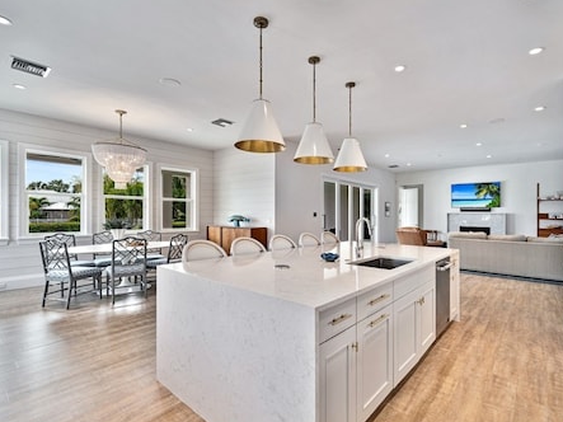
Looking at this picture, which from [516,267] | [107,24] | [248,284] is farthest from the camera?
[516,267]

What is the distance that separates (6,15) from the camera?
8.77 ft

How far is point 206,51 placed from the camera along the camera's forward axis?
316 cm

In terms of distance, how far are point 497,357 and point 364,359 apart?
5.98ft

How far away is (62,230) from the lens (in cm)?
569

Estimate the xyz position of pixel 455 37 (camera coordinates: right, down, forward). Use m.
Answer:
(1.59, -1.57, 2.80)

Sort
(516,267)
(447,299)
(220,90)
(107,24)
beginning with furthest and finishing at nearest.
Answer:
(516,267)
(220,90)
(447,299)
(107,24)

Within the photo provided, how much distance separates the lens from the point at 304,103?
4560mm

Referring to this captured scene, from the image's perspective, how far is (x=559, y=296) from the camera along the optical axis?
4568 mm

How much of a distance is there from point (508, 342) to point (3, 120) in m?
7.45

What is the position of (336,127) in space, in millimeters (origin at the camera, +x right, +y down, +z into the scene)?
(1044, -1555, 5861)

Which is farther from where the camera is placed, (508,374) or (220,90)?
(220,90)

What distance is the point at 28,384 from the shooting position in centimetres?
242

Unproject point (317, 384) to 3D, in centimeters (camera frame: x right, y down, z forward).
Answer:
(16, 78, 137)

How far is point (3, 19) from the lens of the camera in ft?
8.95

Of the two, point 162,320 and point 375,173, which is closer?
point 162,320

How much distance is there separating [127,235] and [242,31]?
4.20 m

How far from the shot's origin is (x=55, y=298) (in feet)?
15.5

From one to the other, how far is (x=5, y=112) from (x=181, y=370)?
5372mm

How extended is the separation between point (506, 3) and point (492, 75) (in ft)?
4.80

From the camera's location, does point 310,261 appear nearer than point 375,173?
Yes

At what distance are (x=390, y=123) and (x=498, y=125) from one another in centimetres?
199

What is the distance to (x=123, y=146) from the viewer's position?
15.6ft
